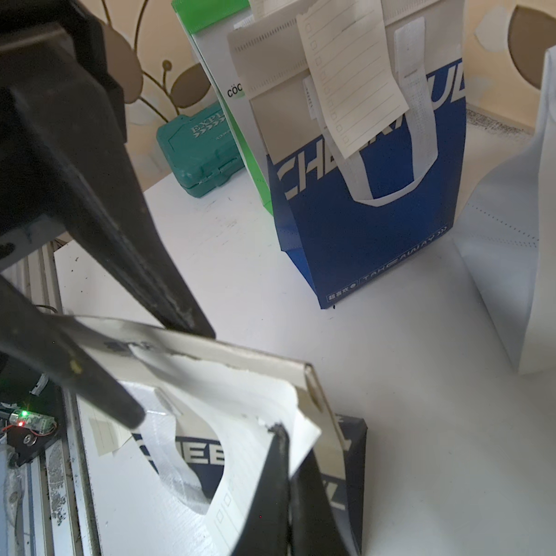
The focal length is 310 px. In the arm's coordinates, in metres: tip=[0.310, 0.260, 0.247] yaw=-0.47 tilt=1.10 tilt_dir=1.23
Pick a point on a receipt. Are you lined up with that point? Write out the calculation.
Receipt: at (343, 26)
Going straight down, the gripper lands at: (350, 489)
Error right in the picture ~ 0.042 m, after correcting for the viewing angle (in raw pixels, the point is left of the landing spot)
Error up in the picture ~ 0.246 m
Picture right, in the arm's axes = (cos(yaw), sin(yaw)) = (cos(-0.47), sin(-0.47)) = (0.892, -0.453)
Picture up, in the arm's axes = (-sin(yaw), cos(yaw)) = (0.453, 0.892)
Move = error right * picture right + error up * picture up = 0.042 * (0.892, -0.453) + 0.246 * (0.453, 0.892) = (0.149, 0.200) m
New position = tip + move = (0.310, 0.260) + (0.149, 0.200) = (0.459, 0.460) m
Length of the move = sqrt(0.149**2 + 0.200**2) = 0.249 m
Lined up (within 0.02 m)? 0.249 >= 0.02, so no
